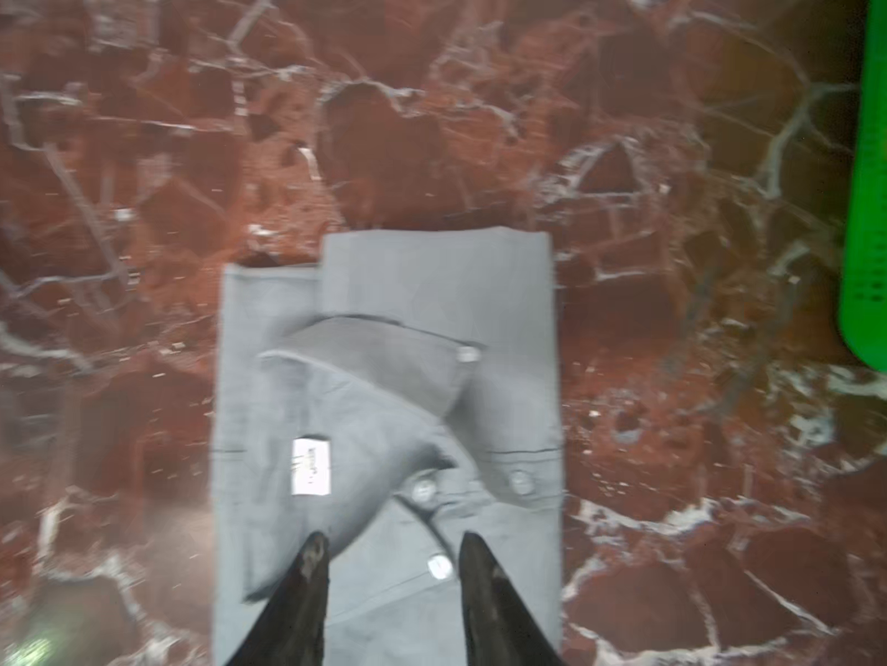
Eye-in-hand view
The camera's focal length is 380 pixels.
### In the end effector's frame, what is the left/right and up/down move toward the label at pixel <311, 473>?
left 1.9 in, down 3.8 in

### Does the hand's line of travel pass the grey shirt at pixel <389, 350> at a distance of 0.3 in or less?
no

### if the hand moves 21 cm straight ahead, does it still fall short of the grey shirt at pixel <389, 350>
no

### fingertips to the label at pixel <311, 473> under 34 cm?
yes

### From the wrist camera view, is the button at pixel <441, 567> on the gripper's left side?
no

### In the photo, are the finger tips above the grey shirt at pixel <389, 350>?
no

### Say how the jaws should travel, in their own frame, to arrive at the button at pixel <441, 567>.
right 1.2 in, down 4.5 in, forward 2.7 in

